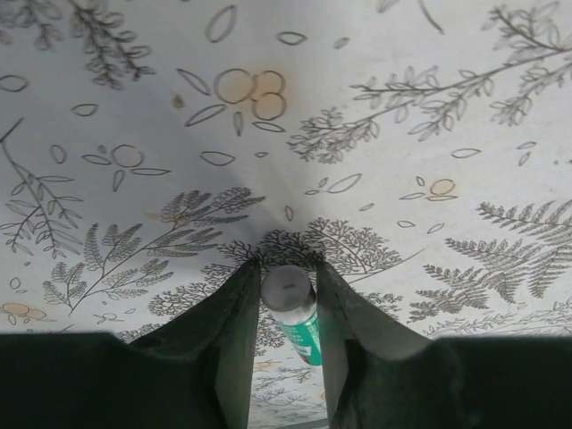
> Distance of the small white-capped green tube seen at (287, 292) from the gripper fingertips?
Around 1.3 centimetres
